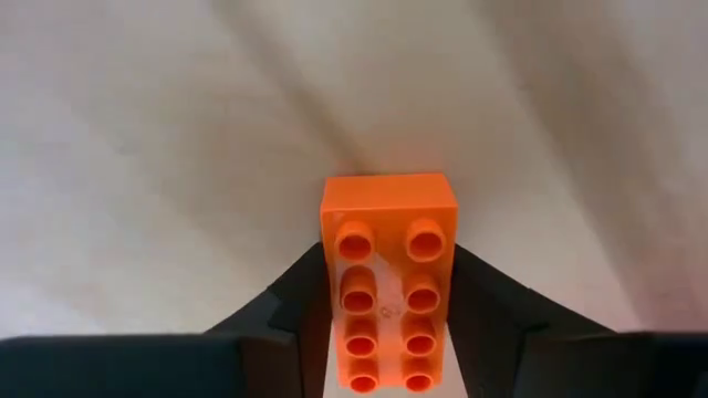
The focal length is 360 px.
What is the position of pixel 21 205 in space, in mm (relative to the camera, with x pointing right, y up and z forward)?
(-104, -1, 110)

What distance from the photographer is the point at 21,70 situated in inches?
3.60

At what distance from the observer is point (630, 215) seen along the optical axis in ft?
0.34

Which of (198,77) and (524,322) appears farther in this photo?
(198,77)

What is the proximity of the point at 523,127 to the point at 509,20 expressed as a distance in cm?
2.7

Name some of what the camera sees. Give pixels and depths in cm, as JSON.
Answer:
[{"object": "orange block", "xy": [386, 278], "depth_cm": 9.0}]

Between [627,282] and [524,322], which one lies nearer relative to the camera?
[524,322]

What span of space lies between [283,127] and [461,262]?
0.06m

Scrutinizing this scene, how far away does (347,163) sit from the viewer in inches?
3.93

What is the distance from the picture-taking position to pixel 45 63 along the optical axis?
90 mm

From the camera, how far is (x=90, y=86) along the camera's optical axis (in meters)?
0.09

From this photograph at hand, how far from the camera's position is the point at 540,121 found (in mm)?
93

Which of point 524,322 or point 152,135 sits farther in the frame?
point 152,135

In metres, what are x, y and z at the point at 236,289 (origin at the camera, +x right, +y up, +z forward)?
(-0.041, -0.030, 0.121)

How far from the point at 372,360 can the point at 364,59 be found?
82mm

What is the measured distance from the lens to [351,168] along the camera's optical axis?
0.329ft

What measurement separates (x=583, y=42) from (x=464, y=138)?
3.5 centimetres

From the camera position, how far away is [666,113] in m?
0.09
